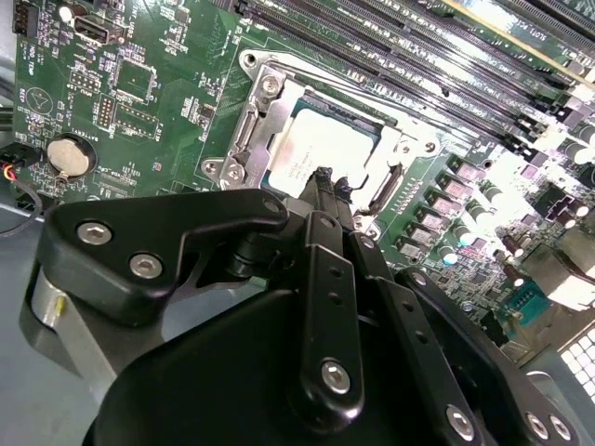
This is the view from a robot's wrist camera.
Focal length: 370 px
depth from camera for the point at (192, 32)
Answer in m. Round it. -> ~0.16 m
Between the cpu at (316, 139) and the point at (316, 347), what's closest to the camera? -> the point at (316, 347)
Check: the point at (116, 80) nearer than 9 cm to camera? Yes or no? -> no
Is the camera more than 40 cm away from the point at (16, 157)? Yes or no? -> no
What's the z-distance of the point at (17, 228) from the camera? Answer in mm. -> ~181 mm
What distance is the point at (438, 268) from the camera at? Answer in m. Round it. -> ~0.22 m
